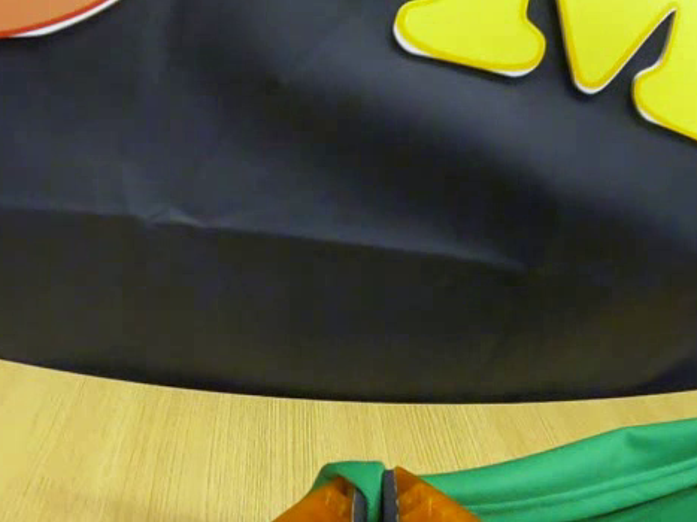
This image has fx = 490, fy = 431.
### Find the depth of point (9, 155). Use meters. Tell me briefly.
The range from the camera to point (9, 155) is 0.290m.

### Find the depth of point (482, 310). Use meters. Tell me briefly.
The range from the camera to point (482, 310) is 0.401m.

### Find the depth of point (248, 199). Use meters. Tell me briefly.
The range from the camera to point (248, 199) is 0.339m.

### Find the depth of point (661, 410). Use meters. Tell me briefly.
The range from the camera to point (661, 410) is 0.474m.

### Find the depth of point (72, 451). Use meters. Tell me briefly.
The range from the camera to point (72, 451) is 0.310m.

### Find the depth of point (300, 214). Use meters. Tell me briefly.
The range from the camera to point (300, 214) is 0.348m.

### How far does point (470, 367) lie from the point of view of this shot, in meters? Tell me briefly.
Point (470, 367) has a depth from the camera of 0.436m.

